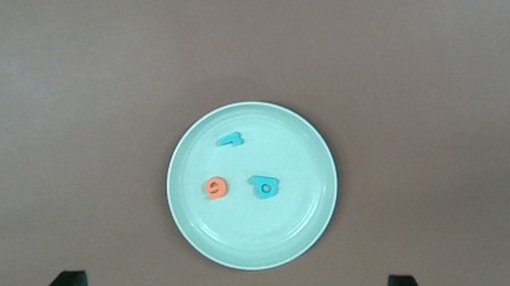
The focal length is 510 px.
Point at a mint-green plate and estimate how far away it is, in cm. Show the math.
Pixel: (274, 163)
Edge pixels: (167, 186), (335, 186)
Apparent size = 335 - 167 = 168 px
True size ≈ 19.8 cm
Distance from the camera = focal length · true size / apparent size = 510 · 19.8 / 168 = 60.1 cm
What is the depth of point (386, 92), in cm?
62.5
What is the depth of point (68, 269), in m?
0.626
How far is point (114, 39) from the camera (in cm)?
61.8
